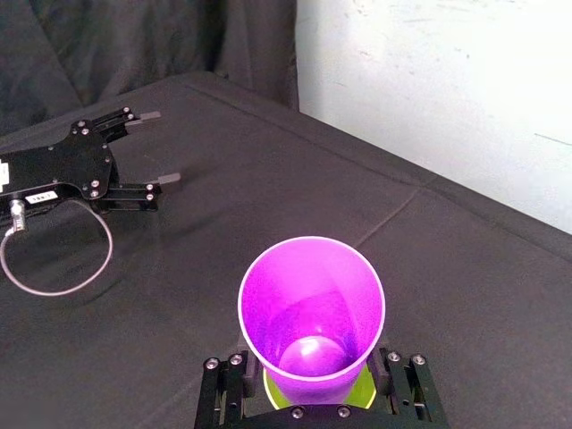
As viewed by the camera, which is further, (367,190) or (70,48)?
(70,48)

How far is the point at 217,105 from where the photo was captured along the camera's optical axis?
0.636m

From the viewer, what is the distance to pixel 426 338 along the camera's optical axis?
0.290 m

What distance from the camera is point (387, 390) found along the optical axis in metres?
0.150

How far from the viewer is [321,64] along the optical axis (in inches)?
34.21

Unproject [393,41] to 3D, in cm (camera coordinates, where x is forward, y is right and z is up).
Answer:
(69.0, 20.7, 35.3)

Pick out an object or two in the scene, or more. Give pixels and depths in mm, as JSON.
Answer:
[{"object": "purple cup", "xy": [312, 307], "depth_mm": 188}]

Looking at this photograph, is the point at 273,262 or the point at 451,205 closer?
the point at 273,262

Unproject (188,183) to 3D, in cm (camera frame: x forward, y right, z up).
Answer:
(47.2, -13.5, 4.9)

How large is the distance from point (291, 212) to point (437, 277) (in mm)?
173

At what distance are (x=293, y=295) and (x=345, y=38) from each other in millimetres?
748

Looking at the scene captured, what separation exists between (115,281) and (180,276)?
0.221ft

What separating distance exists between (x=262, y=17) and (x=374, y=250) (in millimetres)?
598

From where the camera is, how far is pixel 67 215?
1.439ft

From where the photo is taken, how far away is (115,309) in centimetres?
33.3

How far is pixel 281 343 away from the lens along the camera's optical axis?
19.5cm

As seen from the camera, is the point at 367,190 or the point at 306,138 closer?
the point at 367,190

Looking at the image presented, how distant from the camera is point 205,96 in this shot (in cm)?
66.6
